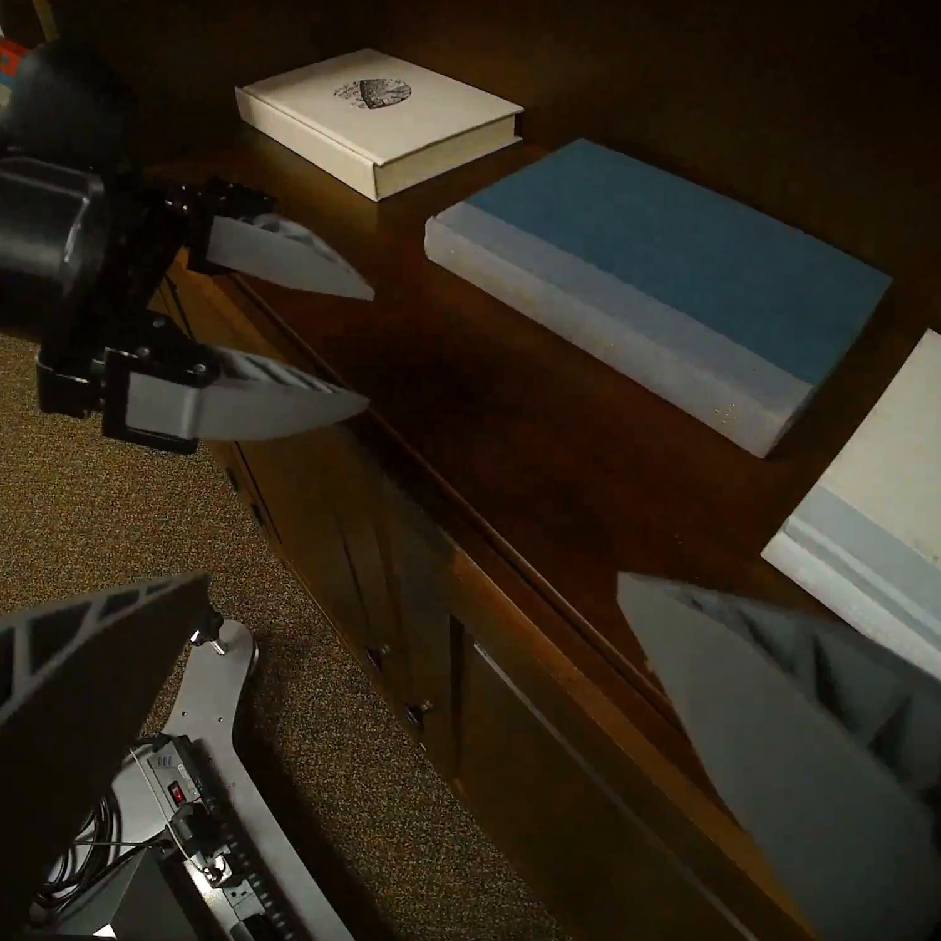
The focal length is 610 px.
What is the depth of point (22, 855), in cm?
6.0
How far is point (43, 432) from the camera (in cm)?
137.6
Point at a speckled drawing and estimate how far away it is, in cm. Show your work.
Location: (370, 94)
Opposite edges: (335, 95), (411, 92)
Span in the image = sqrt((411 - 335)^2 + (95 - 92)^2) = 76 px
Actual span: about 6.9 cm
Distance = focal length * actual span / span in the image = 610 * 6.9 / 76 = 55.4 cm
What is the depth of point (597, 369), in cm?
33.4
